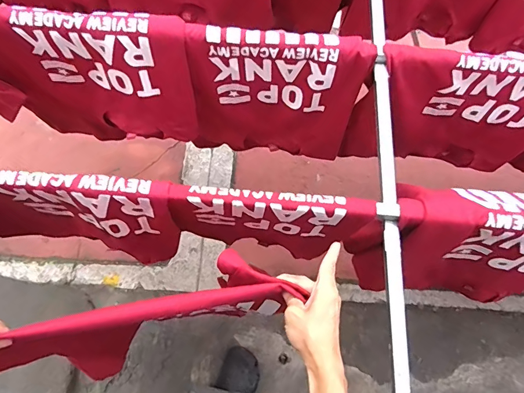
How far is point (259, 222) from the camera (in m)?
0.71
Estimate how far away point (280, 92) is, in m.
0.81
